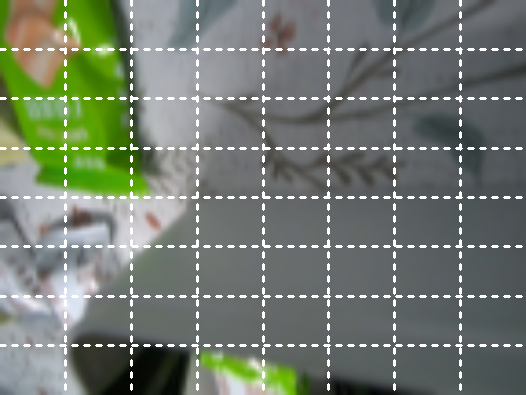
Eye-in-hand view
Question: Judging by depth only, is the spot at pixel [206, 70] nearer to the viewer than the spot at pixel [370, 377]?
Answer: no

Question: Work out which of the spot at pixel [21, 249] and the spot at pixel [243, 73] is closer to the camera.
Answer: spot at pixel [243, 73]

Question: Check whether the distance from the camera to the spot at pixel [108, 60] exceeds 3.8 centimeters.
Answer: yes

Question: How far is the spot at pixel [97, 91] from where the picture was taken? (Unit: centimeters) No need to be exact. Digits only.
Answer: 8

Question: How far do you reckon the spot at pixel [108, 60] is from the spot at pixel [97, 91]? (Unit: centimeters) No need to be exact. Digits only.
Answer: 1

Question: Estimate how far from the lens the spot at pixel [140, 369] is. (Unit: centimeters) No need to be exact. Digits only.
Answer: 6

